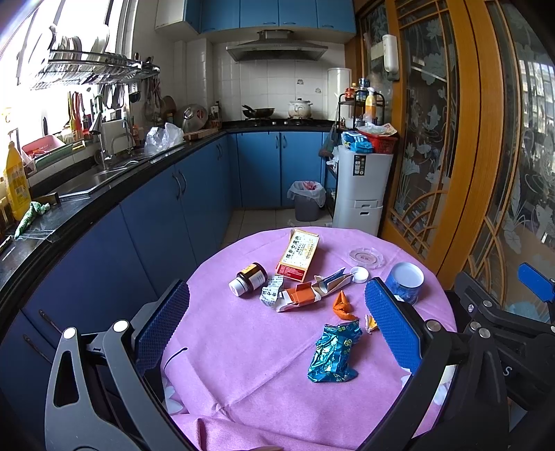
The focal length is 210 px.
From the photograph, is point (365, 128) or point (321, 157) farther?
point (321, 157)

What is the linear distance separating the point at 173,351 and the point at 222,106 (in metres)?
2.291

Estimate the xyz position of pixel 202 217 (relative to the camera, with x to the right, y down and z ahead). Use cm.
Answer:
(-40.1, -3.4, 110.8)

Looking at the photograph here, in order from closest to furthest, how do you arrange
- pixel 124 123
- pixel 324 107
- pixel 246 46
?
pixel 124 123 < pixel 246 46 < pixel 324 107

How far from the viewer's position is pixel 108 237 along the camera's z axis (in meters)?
0.376

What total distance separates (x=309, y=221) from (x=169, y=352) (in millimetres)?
1641

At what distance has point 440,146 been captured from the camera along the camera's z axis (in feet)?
2.579

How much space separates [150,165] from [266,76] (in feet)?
6.199

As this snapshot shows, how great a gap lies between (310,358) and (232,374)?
11.5 centimetres

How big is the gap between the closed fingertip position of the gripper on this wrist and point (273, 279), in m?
0.274

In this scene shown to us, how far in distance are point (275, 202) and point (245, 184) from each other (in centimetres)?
33.5

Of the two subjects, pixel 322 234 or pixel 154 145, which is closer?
pixel 322 234

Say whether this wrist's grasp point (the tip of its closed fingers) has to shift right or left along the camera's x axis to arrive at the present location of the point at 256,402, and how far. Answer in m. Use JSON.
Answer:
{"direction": "left", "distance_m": 0.025}

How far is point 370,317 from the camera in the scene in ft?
1.009

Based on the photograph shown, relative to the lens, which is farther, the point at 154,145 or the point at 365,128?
the point at 365,128

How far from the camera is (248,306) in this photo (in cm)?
35.7

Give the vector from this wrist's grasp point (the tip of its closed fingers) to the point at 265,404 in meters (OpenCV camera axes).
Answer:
(-0.013, 0.198, 0.069)

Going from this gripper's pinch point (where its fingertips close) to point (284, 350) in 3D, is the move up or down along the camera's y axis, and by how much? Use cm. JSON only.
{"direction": "down", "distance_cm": 15.5}

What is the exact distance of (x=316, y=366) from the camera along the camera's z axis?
238 mm

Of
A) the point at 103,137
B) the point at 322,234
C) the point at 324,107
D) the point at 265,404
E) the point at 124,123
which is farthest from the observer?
the point at 324,107

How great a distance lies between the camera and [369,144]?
1.116m

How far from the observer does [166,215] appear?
27.16 inches

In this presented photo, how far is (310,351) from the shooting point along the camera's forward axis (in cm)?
27.4

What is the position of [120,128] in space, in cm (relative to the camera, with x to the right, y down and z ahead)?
(-84.3, -51.4, 84.2)

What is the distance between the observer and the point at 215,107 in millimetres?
1807

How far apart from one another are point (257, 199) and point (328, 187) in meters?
0.656

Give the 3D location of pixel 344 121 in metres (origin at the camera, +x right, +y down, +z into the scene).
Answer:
(0.564, -0.844, 1.559)
